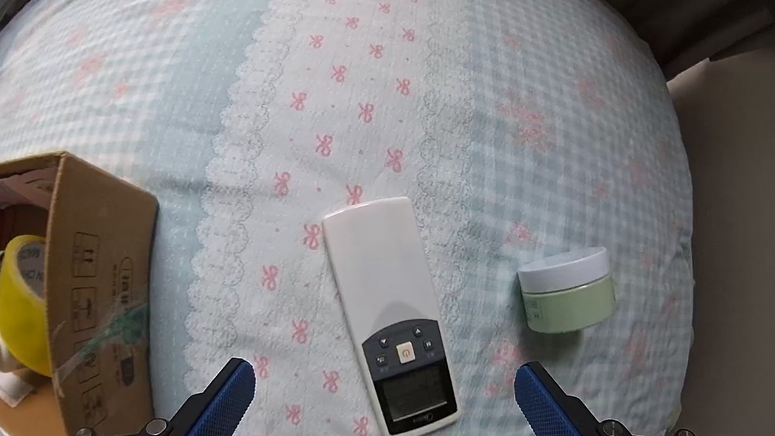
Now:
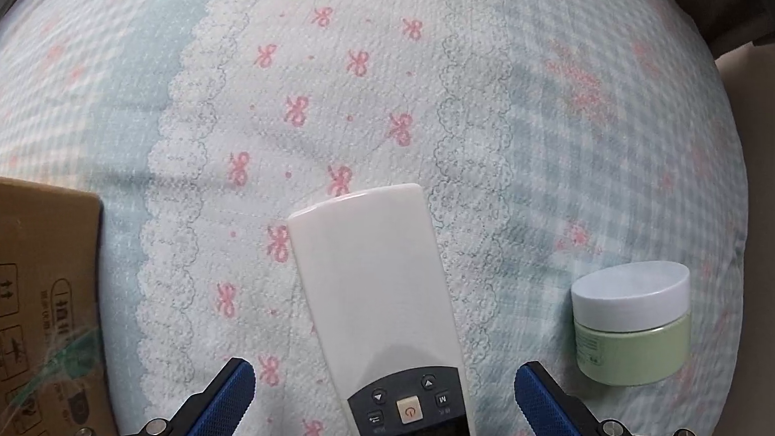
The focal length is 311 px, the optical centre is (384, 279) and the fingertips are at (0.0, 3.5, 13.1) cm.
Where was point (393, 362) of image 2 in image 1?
[393, 315]
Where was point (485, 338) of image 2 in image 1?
[456, 304]
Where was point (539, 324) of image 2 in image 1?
[495, 296]
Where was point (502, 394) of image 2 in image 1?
[472, 349]
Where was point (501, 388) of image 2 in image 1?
[471, 344]
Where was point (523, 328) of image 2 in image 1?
[483, 298]
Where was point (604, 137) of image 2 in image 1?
[543, 160]
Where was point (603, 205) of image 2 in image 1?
[542, 210]
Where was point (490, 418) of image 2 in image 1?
[465, 369]
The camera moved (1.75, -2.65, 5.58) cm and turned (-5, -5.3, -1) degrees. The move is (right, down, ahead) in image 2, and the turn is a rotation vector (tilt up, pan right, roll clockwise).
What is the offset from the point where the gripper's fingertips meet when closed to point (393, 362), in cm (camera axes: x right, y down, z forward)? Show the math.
In image 1: (393, 315)
Lens distortion: small
With the camera's turn undone = (393, 315) rotated by (5, 5.3, 1) degrees = (421, 288)
Disparity in y = 288 − 362 = -74 px
Pixels from centre = 288 − 279 = 9 px
Depth = (focal length × move down − pixels from centre × move ahead) / disparity = (311 × (-2.65) − 9 × 5.58) / (-74) = (-824.15 − 50.22) / (-74) = -874.37 / (-74) = 11.8 cm
Right of the camera = (x − centre x) × depth / focal length = (393 − 384) × 11.8 / 311 = 0.3 cm
Down from the camera = (y − centre y) × depth / focal length = (362 − 279) × 11.8 / 311 = 3.1 cm
From the fingertips = (right, down, depth) − fingertips = (0.3, 3.1, 11.8) − (0.0, 3.5, 13.1) = (0.3, -0.4, -1.3) cm
Between the fingers? yes
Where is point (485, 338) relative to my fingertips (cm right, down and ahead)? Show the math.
In image 1: (456, 304)
Lens distortion: small
With the camera's turn undone = (456, 304) rotated by (5, 5.3, 1) degrees = (487, 279)
Disparity in y = 279 − 338 = -59 px
Pixels from centre = 279 − 279 = 0 px
Depth = (focal length × move down − pixels from centre × move ahead) / disparity = (311 × (-2.65) − 0 × 5.58) / (-59) = (-824.15 − 0) / (-59) = -824.15 / (-59) = 14.0 cm
Right of the camera ≈ 4.8 cm
Down from the camera ≈ 2.8 cm
From the fingertips = (right, down, depth) − fingertips = (4.8, 2.8, 14.0) − (0.0, 3.5, 13.1) = (4.8, -0.7, 0.9) cm
Between the fingers? maybe
